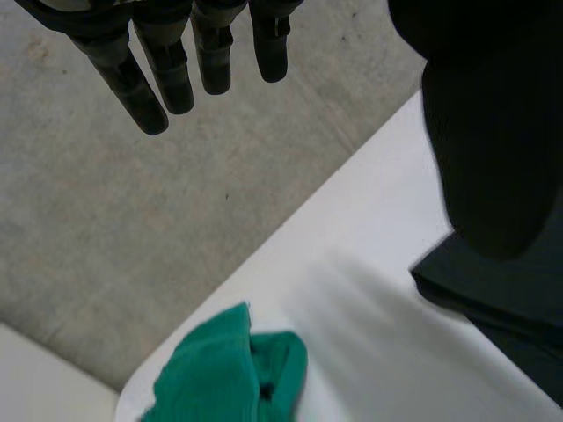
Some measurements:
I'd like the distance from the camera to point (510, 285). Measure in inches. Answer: 8.6 in
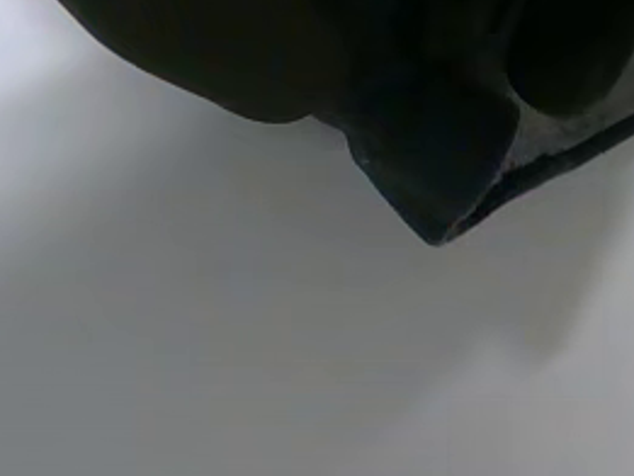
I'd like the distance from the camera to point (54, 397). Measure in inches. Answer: 6.0 in
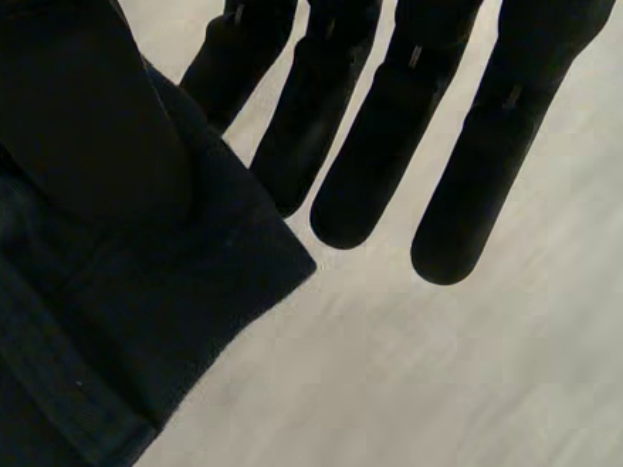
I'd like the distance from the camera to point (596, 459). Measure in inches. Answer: 13.9 in
